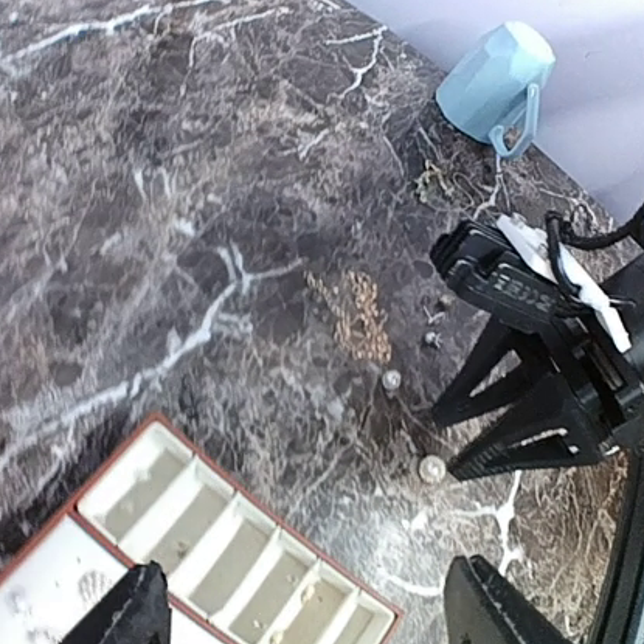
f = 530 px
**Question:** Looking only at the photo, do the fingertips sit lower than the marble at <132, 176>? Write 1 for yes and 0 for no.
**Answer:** 1.

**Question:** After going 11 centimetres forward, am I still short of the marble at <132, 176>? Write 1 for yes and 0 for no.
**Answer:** 1

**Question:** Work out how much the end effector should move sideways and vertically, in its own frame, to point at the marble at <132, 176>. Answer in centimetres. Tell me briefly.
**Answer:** Move the gripper 10.6 centimetres left and 3.4 centimetres up.

